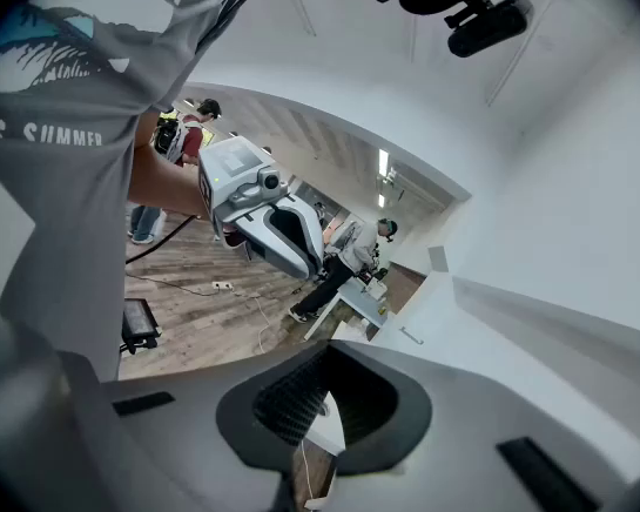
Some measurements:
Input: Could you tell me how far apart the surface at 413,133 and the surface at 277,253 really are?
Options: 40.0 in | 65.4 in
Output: 65.4 in
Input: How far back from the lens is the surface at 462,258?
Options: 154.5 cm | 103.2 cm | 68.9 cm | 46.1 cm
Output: 103.2 cm
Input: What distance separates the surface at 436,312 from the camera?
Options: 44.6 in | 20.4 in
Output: 44.6 in
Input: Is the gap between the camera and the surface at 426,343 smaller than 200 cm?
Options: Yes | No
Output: Yes
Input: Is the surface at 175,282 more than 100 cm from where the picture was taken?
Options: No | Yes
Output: Yes
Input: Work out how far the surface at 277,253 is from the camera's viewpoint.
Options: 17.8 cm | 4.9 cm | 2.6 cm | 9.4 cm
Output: 17.8 cm
